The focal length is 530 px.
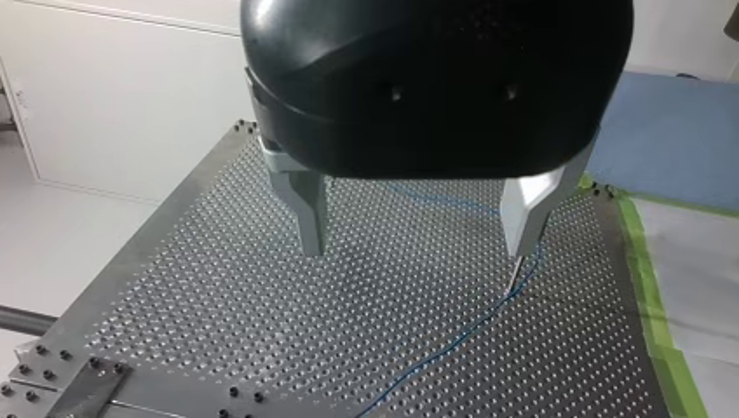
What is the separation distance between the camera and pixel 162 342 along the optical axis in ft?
2.201

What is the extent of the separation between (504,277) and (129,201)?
5.369 ft

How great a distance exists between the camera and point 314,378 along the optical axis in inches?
25.72

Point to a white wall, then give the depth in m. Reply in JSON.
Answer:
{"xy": [112, 105], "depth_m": 1.758}

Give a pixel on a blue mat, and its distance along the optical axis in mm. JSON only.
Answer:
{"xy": [670, 131], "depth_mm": 1287}

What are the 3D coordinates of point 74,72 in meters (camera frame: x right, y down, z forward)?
(-0.969, -0.493, 1.708)

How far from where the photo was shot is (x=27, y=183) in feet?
6.676

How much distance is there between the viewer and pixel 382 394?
643 millimetres

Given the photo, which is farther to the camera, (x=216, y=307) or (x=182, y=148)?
(x=182, y=148)

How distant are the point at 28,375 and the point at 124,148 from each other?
1402 millimetres

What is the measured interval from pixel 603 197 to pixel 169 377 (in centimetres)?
87.0

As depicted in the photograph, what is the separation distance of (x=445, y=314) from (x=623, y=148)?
2.449ft

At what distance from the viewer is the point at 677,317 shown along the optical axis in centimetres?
81.9

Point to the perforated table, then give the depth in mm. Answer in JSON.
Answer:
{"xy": [216, 295], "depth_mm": 746}

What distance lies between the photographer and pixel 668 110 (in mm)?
1335

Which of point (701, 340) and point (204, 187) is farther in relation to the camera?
point (204, 187)

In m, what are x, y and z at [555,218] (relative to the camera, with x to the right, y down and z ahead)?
(0.338, -0.013, 1.000)

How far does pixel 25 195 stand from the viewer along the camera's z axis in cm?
197.8

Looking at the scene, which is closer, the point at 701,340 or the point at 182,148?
the point at 701,340

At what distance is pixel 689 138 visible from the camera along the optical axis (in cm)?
127.0
